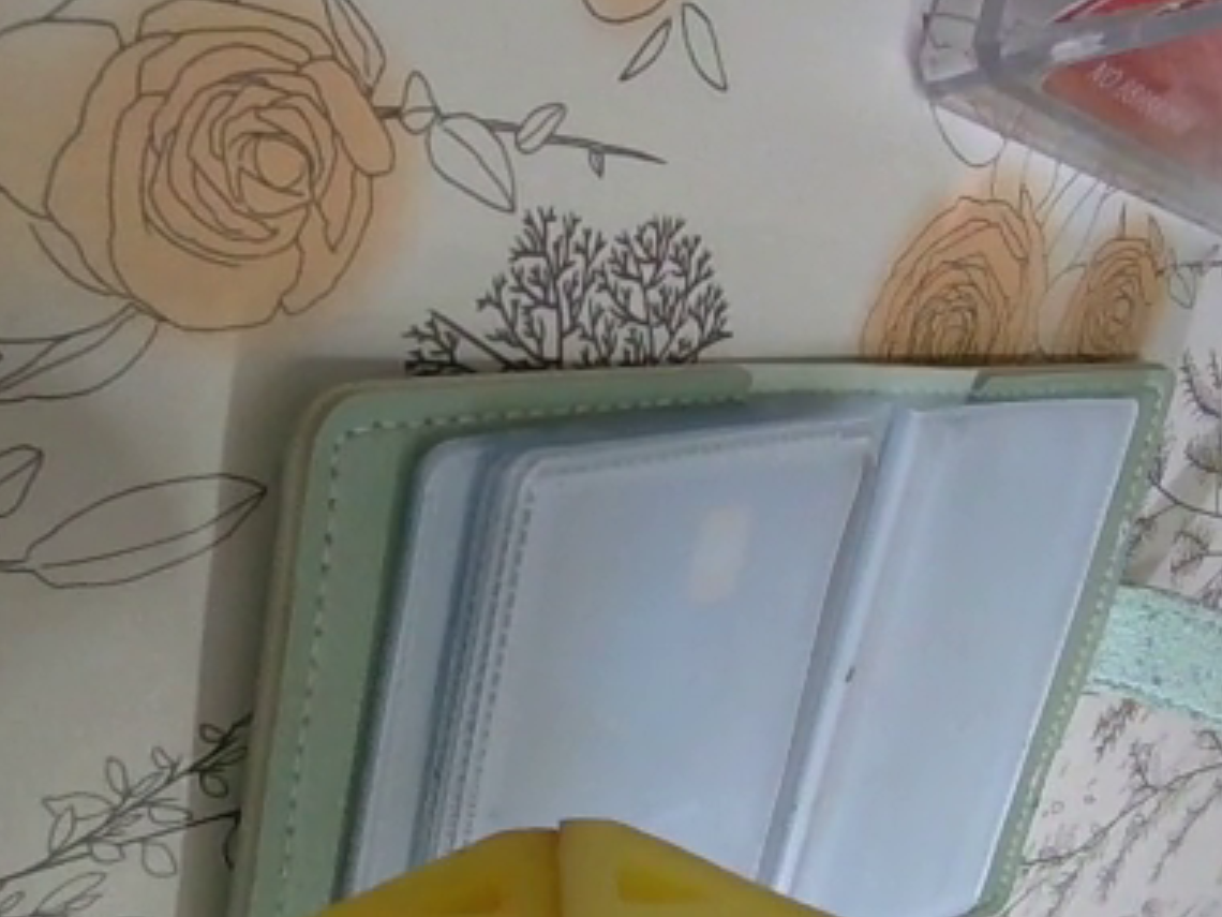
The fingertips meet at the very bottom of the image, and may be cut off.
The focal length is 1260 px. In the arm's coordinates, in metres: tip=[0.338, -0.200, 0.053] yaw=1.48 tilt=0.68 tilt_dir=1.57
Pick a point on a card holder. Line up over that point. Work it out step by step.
Card holder: at (721, 625)
Spot straight below the gripper: (358, 712)
Offset right in the picture ≈ 0.045 m
Offset up in the picture ≈ -0.007 m, ignoring height (the point only appears above the landing spot because of the viewpoint)
Picture right, in the arm's axes = (cos(yaw), sin(yaw)) = (cos(1.48), sin(1.48)) = (0.091, 0.996)
Picture up, in the arm's axes = (-sin(yaw), cos(yaw)) = (-0.996, 0.091)
Move = offset right × picture right + offset up × picture up = 0.045 × (0.091, 0.996) + (-0.007) × (-0.996, 0.091) = (0.011, 0.044) m
New position = tip + move = (0.338, -0.200) + (0.011, 0.044) = (0.349, -0.156) m
Distance to move = √(0.011² + 0.044²) = 0.045 m
Lined up to begin with (within 0.02 m)? 0.045 ≥ 0.02, so no
